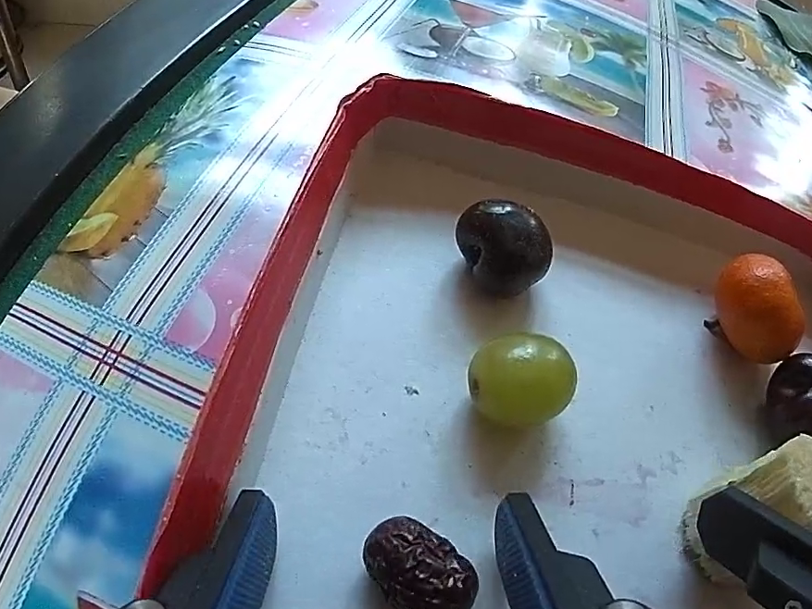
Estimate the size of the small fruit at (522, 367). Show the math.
True size ≈ 2.2 cm
Endpoints: (522, 333), (522, 428)
Apparent size = 428 - 333 = 95 px
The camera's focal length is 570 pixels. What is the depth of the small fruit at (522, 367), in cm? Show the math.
Distance from the camera = focal length × true size / apparent size = 570 × 2.2 / 95 = 13.2 cm
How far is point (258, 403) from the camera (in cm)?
12.4
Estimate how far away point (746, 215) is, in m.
0.165
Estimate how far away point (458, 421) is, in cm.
13.9
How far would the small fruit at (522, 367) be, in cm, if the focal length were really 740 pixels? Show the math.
Distance from the camera = focal length × true size / apparent size = 740 × 2.2 / 95 = 17.1 cm
